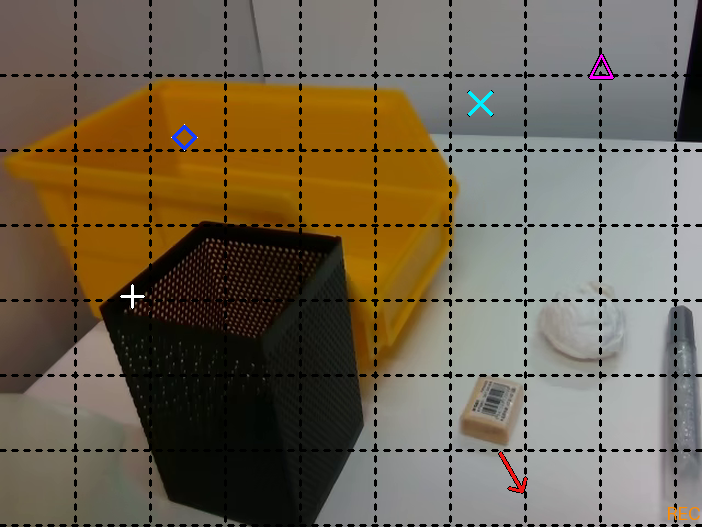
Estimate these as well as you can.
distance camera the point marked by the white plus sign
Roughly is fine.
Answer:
27 cm.
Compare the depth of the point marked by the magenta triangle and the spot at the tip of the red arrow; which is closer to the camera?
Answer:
The spot at the tip of the red arrow.
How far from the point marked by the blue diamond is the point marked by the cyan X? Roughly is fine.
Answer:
32 cm.
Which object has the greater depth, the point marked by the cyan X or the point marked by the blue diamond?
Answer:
The point marked by the cyan X.
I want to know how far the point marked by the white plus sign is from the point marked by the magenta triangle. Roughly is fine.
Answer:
52 cm.
